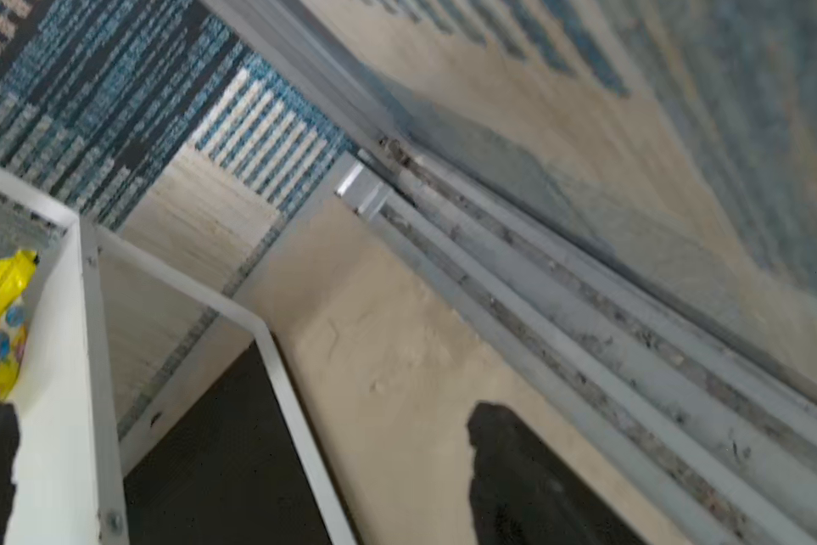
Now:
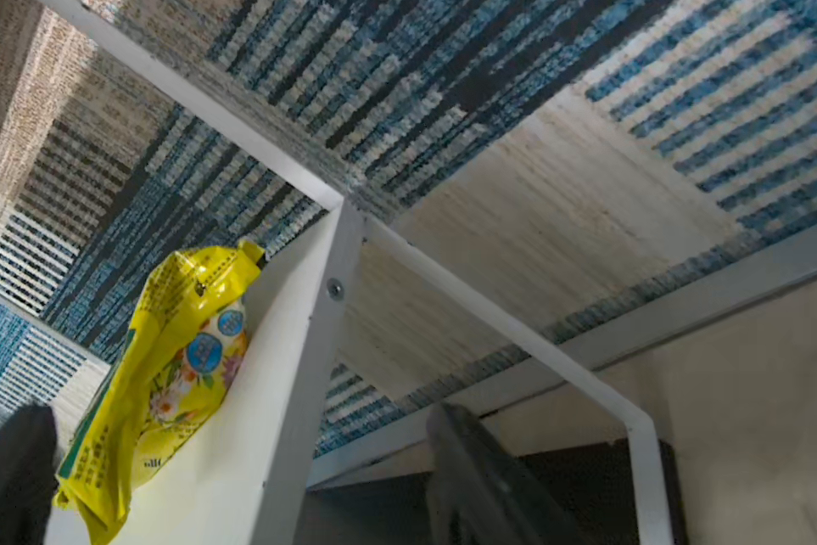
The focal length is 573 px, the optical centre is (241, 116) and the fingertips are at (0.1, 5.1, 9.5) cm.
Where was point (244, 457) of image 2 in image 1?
[64, 372]
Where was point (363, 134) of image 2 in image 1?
[63, 198]
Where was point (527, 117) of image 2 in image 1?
[166, 167]
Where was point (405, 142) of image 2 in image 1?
[92, 201]
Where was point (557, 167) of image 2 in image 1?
[187, 198]
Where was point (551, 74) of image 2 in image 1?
[175, 136]
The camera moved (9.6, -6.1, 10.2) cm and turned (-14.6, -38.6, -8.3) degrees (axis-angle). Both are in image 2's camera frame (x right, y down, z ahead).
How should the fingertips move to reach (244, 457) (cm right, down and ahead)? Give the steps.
Match in image 1: (64, 372)
Lens distortion: small
With the camera's turn undone = (64, 372) rotated by (14.6, 38.6, 8.3) degrees = (441, 211)
Shift in y = 211 - 457 = -246 px
Pixels from centre = 211 - 116 = 95 px
Depth = (focal length * move down - pixels from centre * move ahead) / shift = (573 * (-6.1) - 95 * 10.2) / (-246) = (-3495.3 - 969) / (-246) = -4464.3 / (-246) = 18.1 cm
Right of the camera ≈ 0.1 cm
Down from the camera ≈ 10.0 cm
From the fingertips = (right, down, depth) - fingertips = (0.1, 10.0, 18.1) - (0.1, 5.1, 9.5) = (0.0, 4.9, 8.6) cm
Between the fingers? no
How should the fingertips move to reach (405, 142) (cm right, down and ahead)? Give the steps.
Match in image 1: (92, 201)
Lens distortion: small
With the camera's turn undone = (92, 201) rotated by (14.6, 38.6, 8.3) degrees = (497, 56)
Shift in x = 497 - 405 = 92 px
Pixels from centre = 497 - 241 = 256 px
Depth = (focal length * move right - pixels from centre * move ahead) / shift = (573 * 9.6 - 256 * 10.2) / 92 = (5500.8 - 2611.2) / 92 = 2889.6 / 92 = 31.4 cm
Right of the camera = (x - centre x) * depth / focal length = (405 - 241) * 31.4 / 573 = 9.0 cm
Down from the camera = (y - centre y) * depth / focal length = (142 - 116) * 31.4 / 573 = 1.4 cm
From the fingertips = (right, down, depth) - fingertips = (9.0, 1.4, 31.4) - (0.1, 5.1, 9.5) = (8.9, -3.7, 21.9) cm
Between the fingers? no
